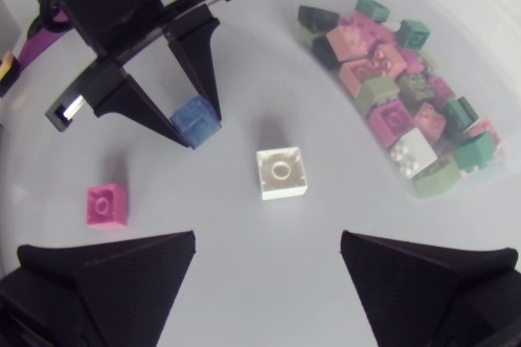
- How wide should I open the fingers to get around the blue brick at x=195, y=123? A rough figure will do. Say it as you would aloud.
- three centimetres
- How much distance separates the camera from the white brick at x=282, y=171? A rough figure will do. Say it as you would aloud.
- seventeen centimetres
- Please tell me the depth of the blue brick at x=195, y=123 as seen from the camera. A rough figure will do. Say it as you would aloud.
- seventeen centimetres
